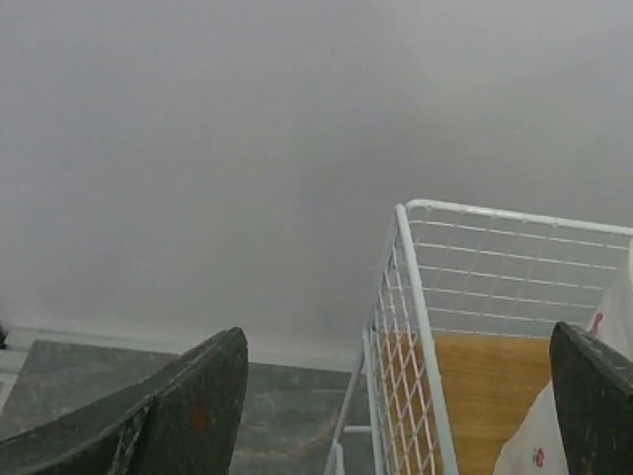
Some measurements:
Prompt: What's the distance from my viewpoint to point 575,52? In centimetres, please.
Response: That's 49.8 centimetres.

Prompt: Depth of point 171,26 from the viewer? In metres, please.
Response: Close to 0.511 metres.

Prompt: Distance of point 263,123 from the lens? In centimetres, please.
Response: Maybe 56.4 centimetres.

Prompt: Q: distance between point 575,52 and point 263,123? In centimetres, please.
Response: My estimate is 27.0 centimetres.

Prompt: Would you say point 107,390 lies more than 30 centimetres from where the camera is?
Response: Yes

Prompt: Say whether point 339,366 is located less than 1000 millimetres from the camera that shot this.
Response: Yes

